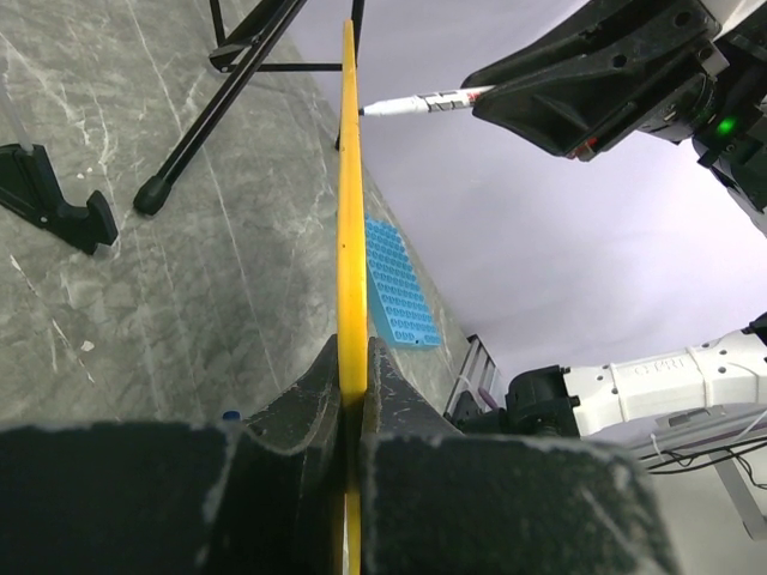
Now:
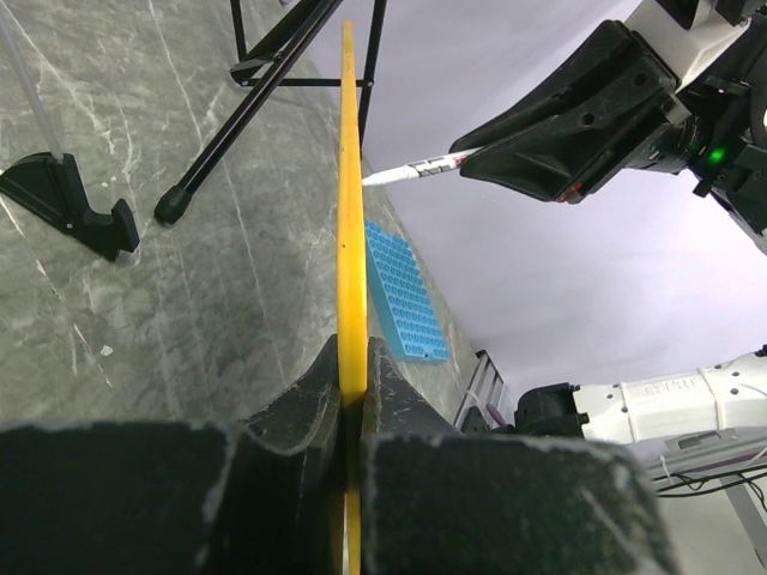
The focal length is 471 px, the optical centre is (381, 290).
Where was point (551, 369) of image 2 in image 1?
[542, 352]
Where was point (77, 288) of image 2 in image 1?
[54, 283]
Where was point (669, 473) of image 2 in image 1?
[659, 451]
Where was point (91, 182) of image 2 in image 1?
[66, 174]
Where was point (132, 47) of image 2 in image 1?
[105, 33]
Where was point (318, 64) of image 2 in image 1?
[300, 48]
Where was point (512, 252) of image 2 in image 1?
[501, 235]
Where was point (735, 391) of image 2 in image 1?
[722, 369]
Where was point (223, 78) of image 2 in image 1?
[202, 64]
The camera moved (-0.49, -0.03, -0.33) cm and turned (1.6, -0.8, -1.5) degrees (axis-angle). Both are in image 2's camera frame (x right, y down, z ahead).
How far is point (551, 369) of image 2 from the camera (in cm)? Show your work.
Same point in image 1: (542, 352)
Lens distortion: small
Corrected for the turn = (542, 352) rotated by (-1.6, 0.8, 1.5) degrees = (548, 370)
Shift in x = 548 − 551 = -3 px, too small to triangulate
Depth ≈ 81.9 cm
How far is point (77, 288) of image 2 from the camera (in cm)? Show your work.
Same point in image 1: (54, 283)
Lens distortion: small
Corrected for the turn = (54, 283) rotated by (-1.6, 0.8, 1.5) degrees = (64, 288)
Shift in x = 64 − 77 = -13 px
Pixels from centre = 64 − 381 = -317 px
Depth = (focal length × move right − pixels from centre × move ahead) ÷ shift = (471 × (-0.49) − (-317) × (-0.33)) ÷ (-13) = (-230.79 − 104.61) ÷ (-13) = -335.4 ÷ (-13) = 25.8 cm
